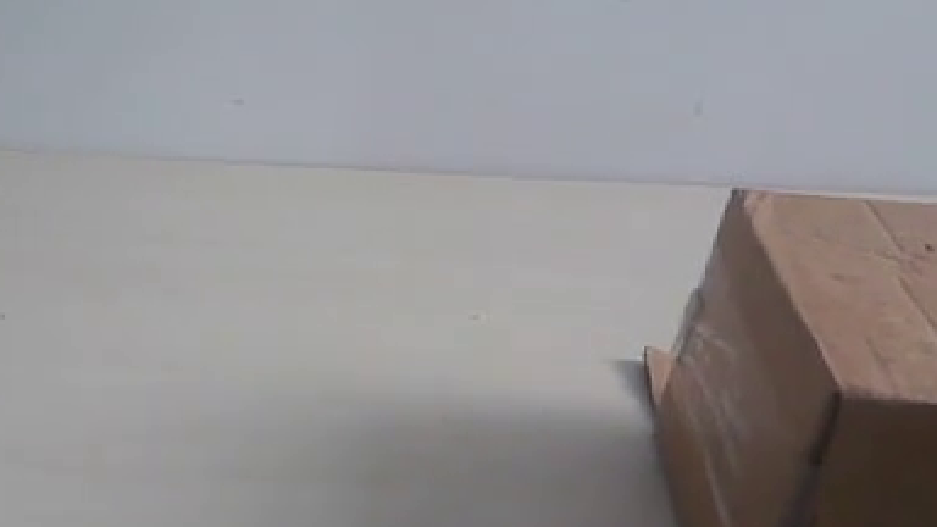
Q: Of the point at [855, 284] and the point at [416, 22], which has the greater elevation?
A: The point at [855, 284]
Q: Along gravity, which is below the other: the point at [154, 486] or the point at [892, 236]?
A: The point at [154, 486]
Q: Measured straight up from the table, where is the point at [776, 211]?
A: Around 104 millimeters
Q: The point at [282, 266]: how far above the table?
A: Around 0 millimeters
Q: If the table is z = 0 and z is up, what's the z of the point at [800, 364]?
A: Around 98 millimeters
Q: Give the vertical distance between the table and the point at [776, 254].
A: Around 105 millimeters
